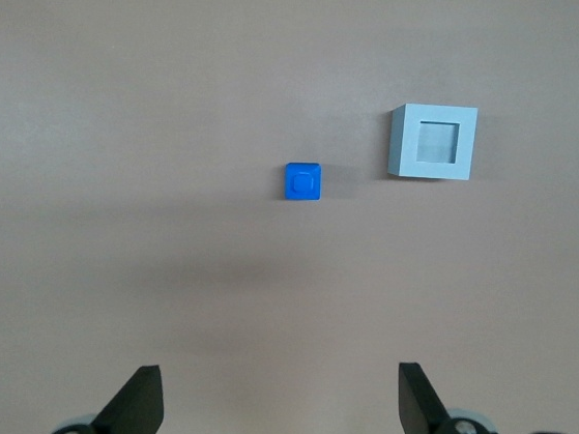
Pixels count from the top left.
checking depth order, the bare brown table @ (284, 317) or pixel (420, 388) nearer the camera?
pixel (420, 388)
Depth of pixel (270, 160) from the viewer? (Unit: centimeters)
59.0cm
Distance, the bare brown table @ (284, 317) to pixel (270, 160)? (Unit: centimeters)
24.6cm
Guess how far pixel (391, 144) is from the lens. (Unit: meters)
0.571m
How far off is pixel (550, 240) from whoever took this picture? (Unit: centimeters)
58.8cm
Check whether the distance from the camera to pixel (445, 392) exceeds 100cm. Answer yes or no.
no
